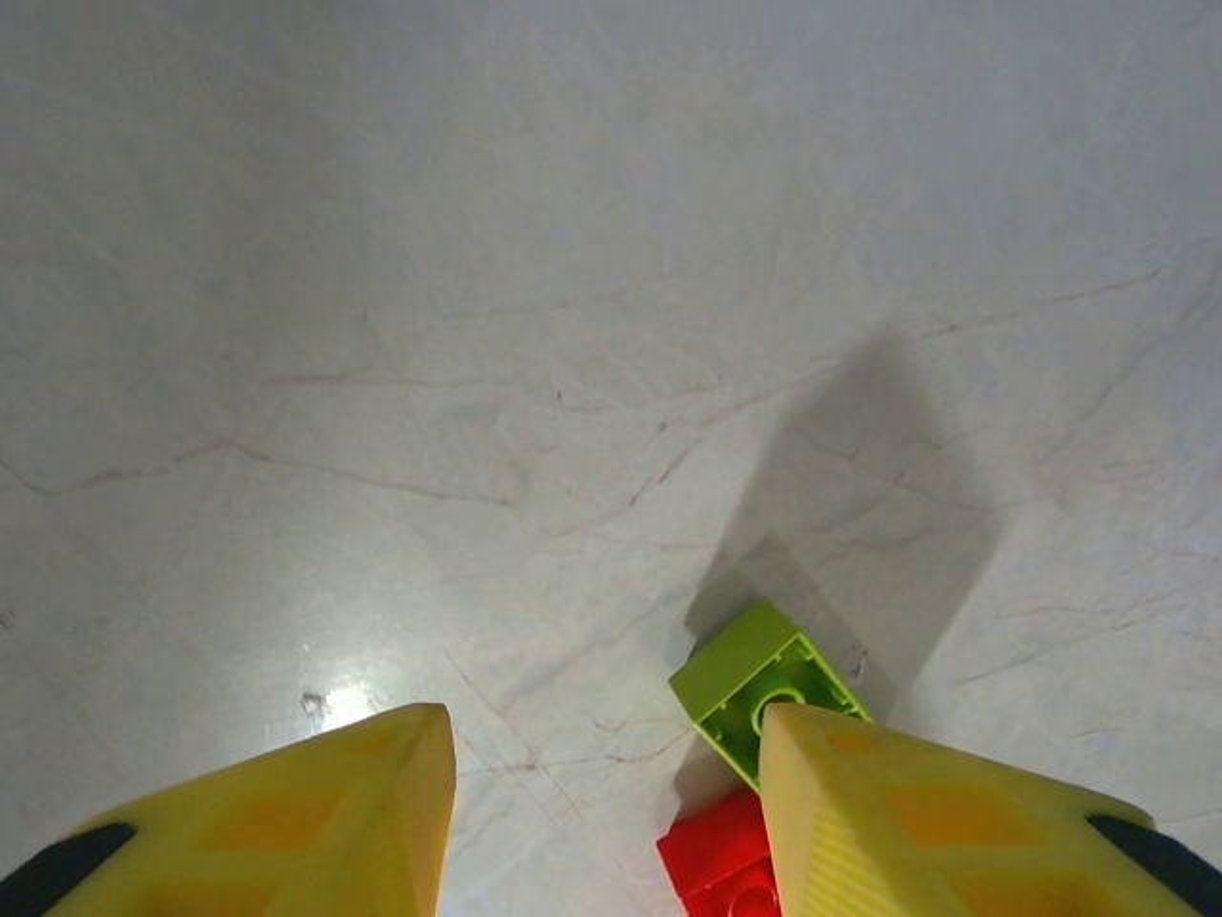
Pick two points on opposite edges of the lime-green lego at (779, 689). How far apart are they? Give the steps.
True span ~ 3.1 cm
Opposite edges: (712, 744), (820, 656)
Apparent span = sqrt((820 - 712)**2 + (744 - 656)**2) = 139 px
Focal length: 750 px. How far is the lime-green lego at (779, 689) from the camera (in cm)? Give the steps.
Distance = focal length * true span / apparent span = 750 * 3.1 / 139 = 16.7 cm
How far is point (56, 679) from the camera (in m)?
0.15
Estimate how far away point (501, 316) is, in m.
0.16
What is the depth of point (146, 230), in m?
0.14
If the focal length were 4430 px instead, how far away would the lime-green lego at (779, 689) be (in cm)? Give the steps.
Distance = focal length * true span / apparent span = 4430 * 3.1 / 139 = 98.8 cm
